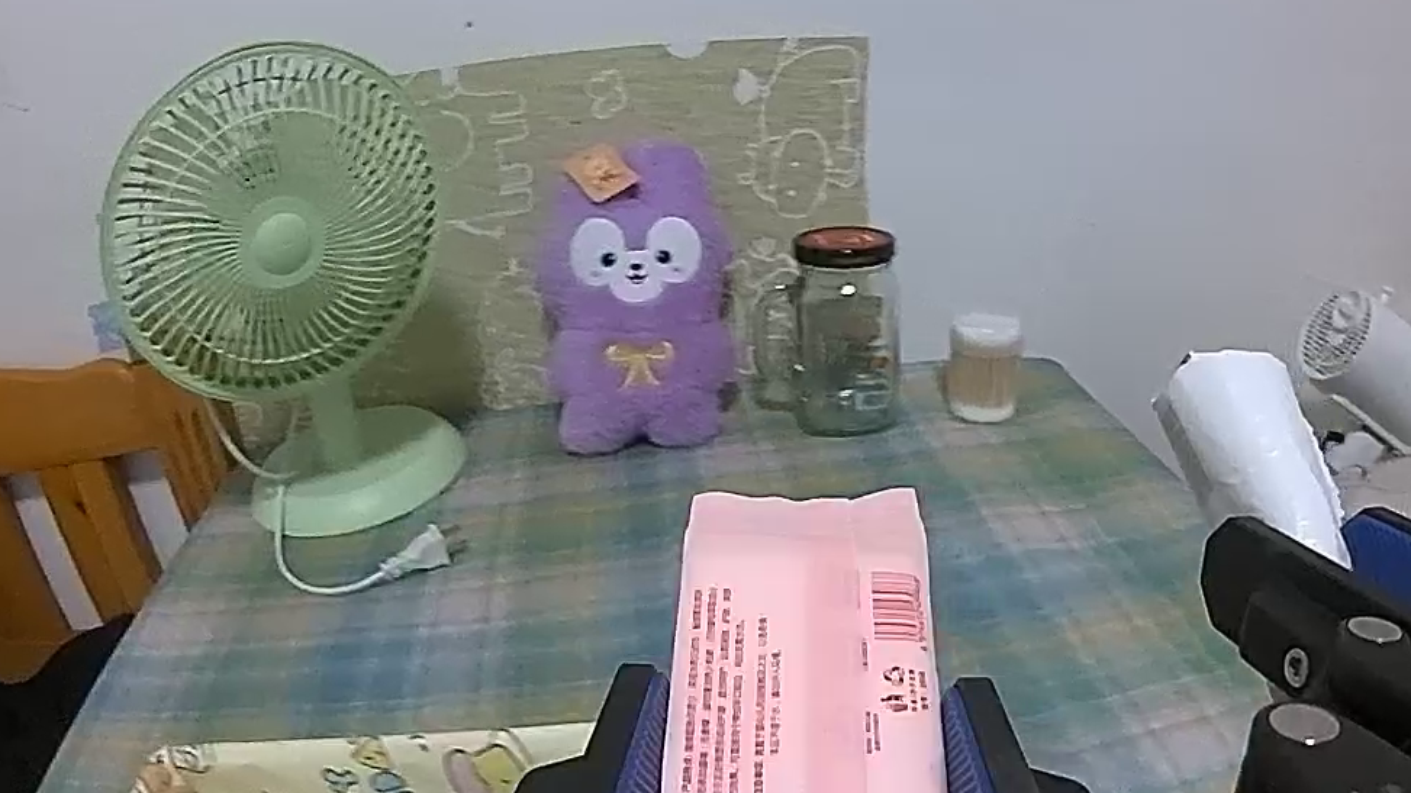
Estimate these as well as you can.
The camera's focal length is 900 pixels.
Viewing this photo the right way up, on which side of the pink soft pack at 811,754 does the green desk fan at 282,261 appear: left or right? Format: JSON
=> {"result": "left"}
If they were matching objects, which would take up fewer pixels in this wrist-camera shot, the purple plush toy at 640,319 or the pink soft pack at 811,754? Format: JSON
=> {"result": "the purple plush toy"}
If the arm picks up objects in order from the left of the image to the right, which does it grab first, the green desk fan at 282,261 or the pink soft pack at 811,754? Format: JSON
=> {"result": "the green desk fan"}
If the image is read out row by row starting from the top, is the pink soft pack at 811,754 reached before the green desk fan at 282,261? Format: JSON
=> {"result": "no"}
If the camera moved only as far as the purple plush toy at 640,319 is away, would it still fall short of the pink soft pack at 811,754? Format: JSON
=> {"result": "no"}
